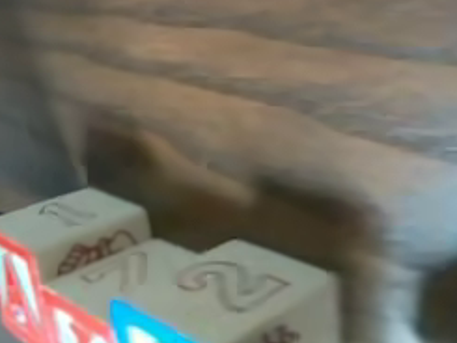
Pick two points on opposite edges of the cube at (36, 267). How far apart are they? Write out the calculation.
True size ≈ 3.9 cm
Edges: (0, 316), (94, 191)
Size in the image = √((94 − 0)² + (316 − 191)²) = 156 px
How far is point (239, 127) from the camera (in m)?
0.116
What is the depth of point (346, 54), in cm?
9.4
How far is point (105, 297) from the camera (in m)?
0.117
